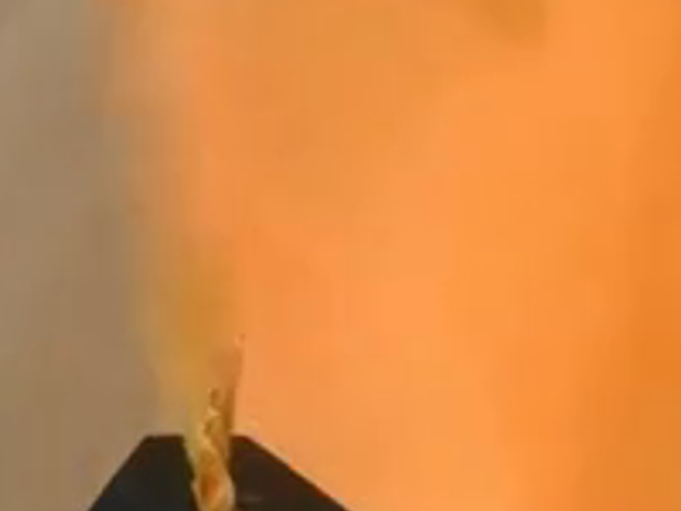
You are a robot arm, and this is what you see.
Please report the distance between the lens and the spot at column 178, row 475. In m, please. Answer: 0.091 metres or so.
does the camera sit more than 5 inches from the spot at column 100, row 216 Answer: Yes
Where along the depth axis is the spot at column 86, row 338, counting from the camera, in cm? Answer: Its depth is about 27.5 centimetres.
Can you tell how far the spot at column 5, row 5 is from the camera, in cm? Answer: I'd say 33.8 centimetres.
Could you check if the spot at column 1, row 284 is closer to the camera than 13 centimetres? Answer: No
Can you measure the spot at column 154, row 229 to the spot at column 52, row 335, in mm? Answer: Just about 38 millimetres.
